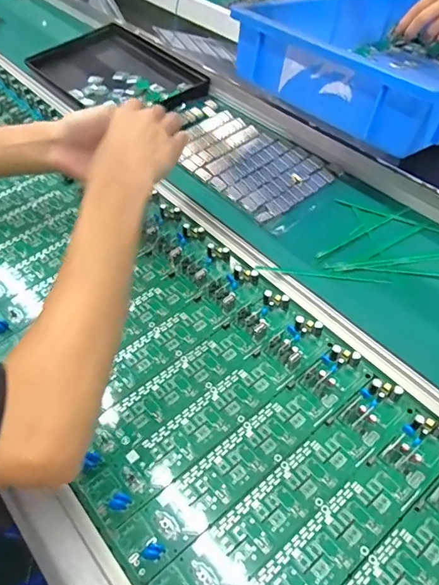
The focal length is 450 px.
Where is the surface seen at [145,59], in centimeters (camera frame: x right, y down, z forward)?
(-13.2, -41.5, 82.3)

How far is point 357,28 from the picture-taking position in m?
0.74

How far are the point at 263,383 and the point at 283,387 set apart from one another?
0.063 ft

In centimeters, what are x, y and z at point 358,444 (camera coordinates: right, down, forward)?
(12.4, 13.6, 39.7)

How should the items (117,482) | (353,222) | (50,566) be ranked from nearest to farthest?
(50,566), (117,482), (353,222)

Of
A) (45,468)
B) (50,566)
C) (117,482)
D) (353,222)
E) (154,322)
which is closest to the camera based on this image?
(45,468)

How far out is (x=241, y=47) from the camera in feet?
1.89

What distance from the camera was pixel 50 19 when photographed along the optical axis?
3.204 feet

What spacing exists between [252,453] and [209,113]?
535 mm

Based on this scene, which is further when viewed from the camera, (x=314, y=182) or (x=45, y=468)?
(x=314, y=182)

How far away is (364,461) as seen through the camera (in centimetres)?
38.7

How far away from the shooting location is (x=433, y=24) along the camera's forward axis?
713 mm

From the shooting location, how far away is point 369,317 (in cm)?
47.7

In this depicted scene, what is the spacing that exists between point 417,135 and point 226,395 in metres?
0.33

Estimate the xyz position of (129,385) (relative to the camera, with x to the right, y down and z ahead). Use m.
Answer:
(-0.090, 0.093, 0.440)

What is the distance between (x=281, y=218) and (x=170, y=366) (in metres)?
0.24

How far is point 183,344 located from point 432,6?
25.12 inches

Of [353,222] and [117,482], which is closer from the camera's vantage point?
[117,482]

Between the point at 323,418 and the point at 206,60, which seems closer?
the point at 323,418

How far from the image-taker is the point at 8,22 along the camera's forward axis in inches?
39.73

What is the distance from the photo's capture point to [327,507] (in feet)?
1.20

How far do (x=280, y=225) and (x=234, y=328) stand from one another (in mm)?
159

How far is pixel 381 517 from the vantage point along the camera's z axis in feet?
1.18
